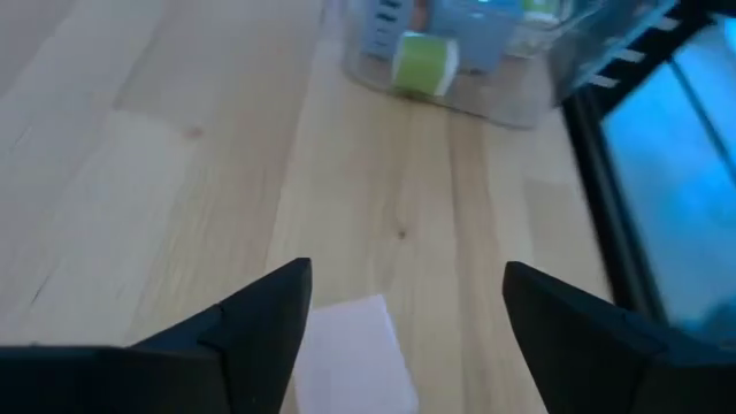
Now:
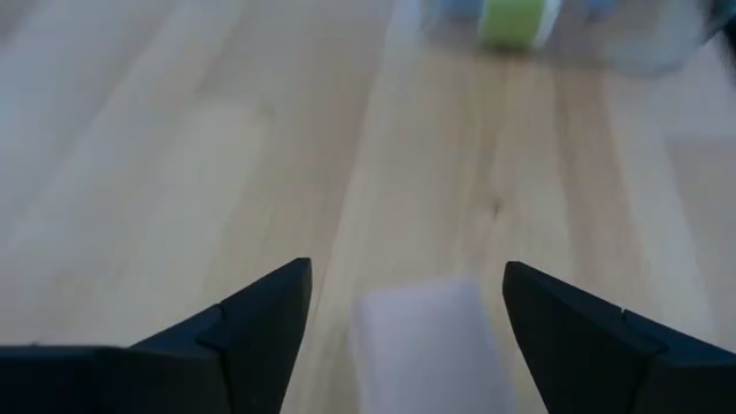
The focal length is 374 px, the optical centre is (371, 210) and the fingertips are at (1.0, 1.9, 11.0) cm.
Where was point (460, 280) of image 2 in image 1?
[375, 301]
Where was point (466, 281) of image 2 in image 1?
[378, 299]
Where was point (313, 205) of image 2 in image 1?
[246, 225]
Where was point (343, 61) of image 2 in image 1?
[269, 86]
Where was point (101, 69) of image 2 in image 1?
out of view
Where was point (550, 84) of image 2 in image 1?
[445, 130]
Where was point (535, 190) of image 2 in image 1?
[431, 222]
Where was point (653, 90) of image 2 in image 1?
[518, 143]
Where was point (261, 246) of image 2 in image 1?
[197, 261]
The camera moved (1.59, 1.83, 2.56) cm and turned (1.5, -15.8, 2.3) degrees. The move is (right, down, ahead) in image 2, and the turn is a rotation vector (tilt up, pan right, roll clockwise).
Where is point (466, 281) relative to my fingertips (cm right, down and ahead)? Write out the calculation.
Match in image 1: (378, 299)
Lens distortion: small
Without the rotation = (378, 299) rotated by (-1.5, 15.8, -2.3) degrees = (489, 311)
Disparity in y = 311 - 281 = 30 px
Pixels from centre = 311 - 210 = 101 px
Depth = (focal length * move down - pixels from centre * move ahead) / disparity = (374 * 1.83 - 101 * 2.56) / 30 = (684.42 - 258.56) / 30 = 425.86 / 30 = 14.2 cm
Right of the camera = (x - centre x) * depth / focal length = (466 - 371) * 14.2 / 374 = 3.6 cm
Down from the camera = (y - centre y) * depth / focal length = (281 - 210) * 14.2 / 374 = 2.7 cm
Offset = (right, down, depth) - fingertips = (3.6, 2.7, 14.2) - (1.0, 1.9, 11.0) = (2.6, 0.8, 3.2) cm
Between the fingers? no
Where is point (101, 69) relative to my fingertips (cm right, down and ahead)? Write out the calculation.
Match in image 1: out of view, so can't triangulate
Estimated depth: about 22.2 cm
Right of the camera: about -16.3 cm
Down from the camera: about -8.5 cm
Offset = (right, down, depth) - fingertips = (-16.3, -8.5, 22.2) - (1.0, 1.9, 11.0) = (-17.3, -10.4, 11.2) cm
Between the fingers? no
